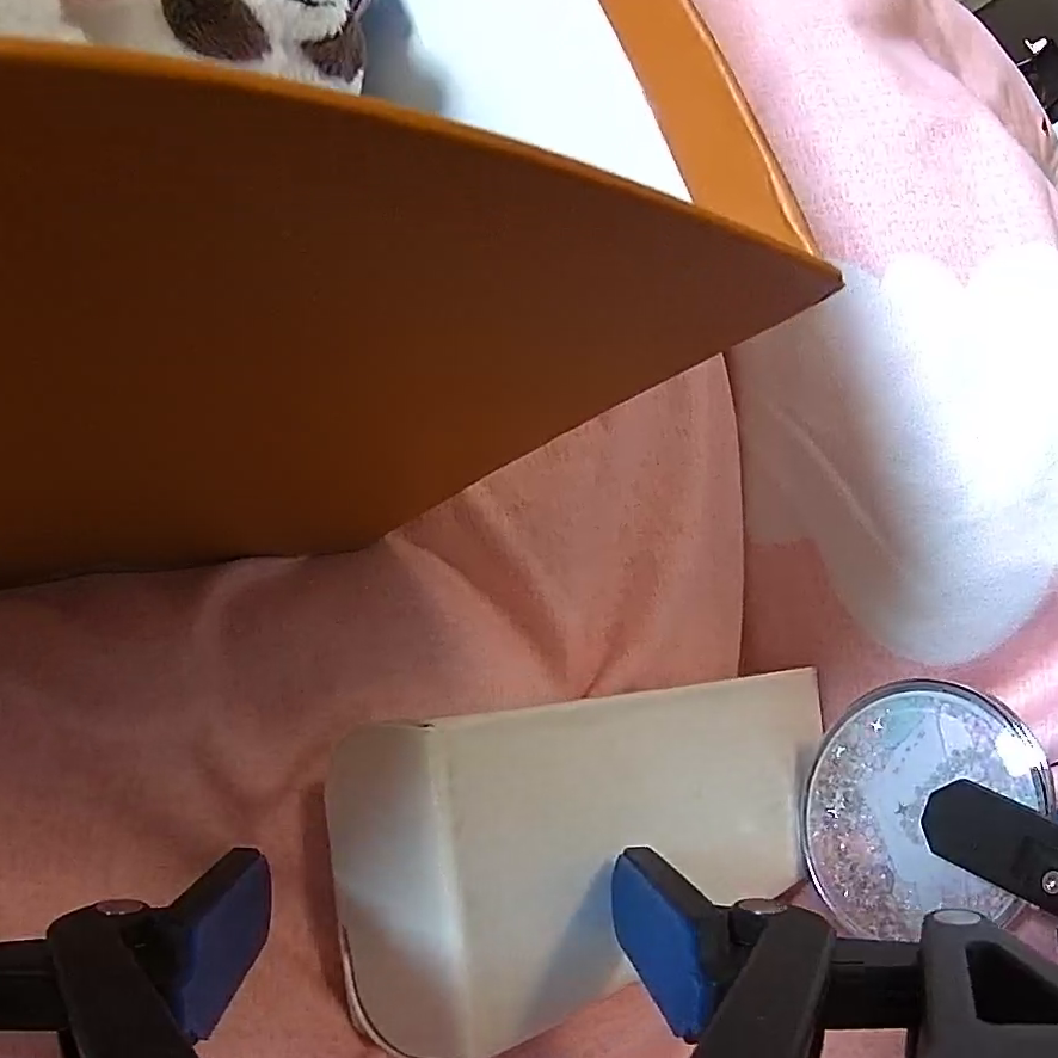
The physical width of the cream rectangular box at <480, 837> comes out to 5.3 centimeters.
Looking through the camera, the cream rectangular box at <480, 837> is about 14.0 centimeters away.
